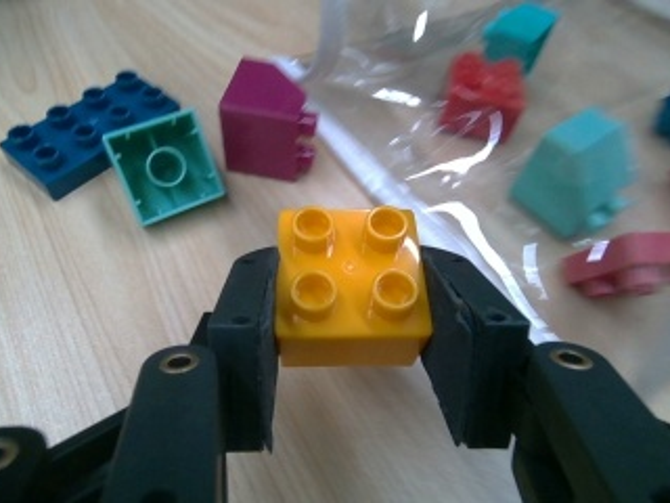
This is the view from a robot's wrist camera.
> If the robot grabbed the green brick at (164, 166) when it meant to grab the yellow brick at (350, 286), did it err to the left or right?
Left.
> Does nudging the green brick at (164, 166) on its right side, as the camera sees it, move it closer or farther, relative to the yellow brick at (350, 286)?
Farther.
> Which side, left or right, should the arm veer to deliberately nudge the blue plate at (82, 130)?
Left.
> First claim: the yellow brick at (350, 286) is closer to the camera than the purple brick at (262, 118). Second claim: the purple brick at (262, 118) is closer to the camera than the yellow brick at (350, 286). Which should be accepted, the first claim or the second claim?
The first claim.
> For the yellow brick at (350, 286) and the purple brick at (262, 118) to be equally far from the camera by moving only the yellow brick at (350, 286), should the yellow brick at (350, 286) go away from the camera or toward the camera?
Away from the camera.
